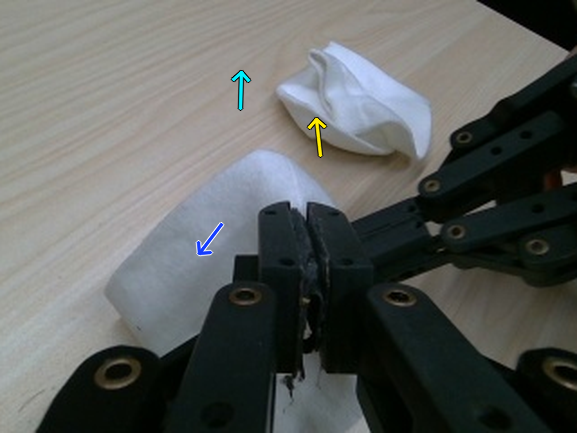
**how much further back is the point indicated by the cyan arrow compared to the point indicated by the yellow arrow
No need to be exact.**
35 mm

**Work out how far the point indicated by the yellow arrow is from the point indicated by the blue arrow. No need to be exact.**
135 mm

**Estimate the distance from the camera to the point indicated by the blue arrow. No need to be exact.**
108 mm

